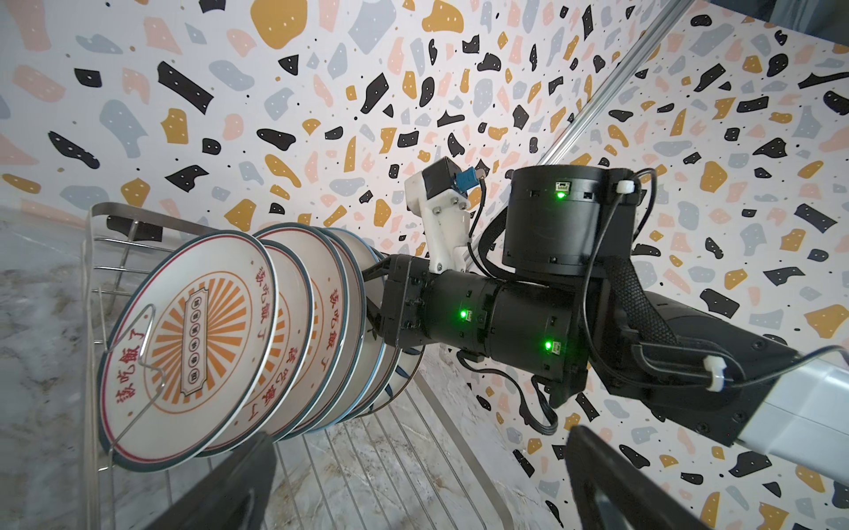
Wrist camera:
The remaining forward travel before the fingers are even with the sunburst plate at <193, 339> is 0.15 m.
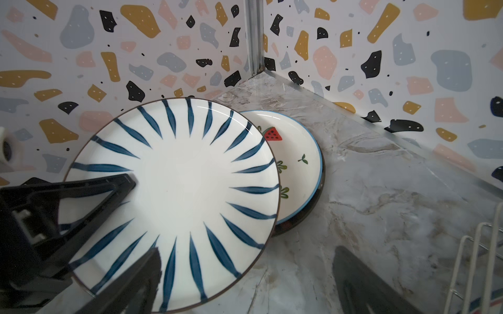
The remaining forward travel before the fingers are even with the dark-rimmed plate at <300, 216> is 0.10 m.
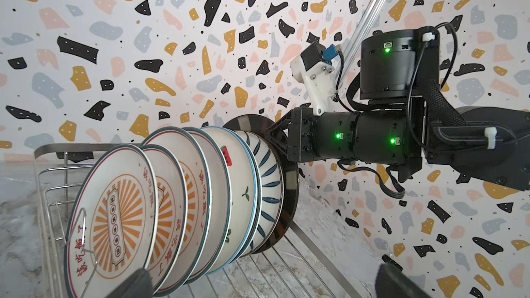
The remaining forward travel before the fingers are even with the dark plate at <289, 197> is 0.22 m.
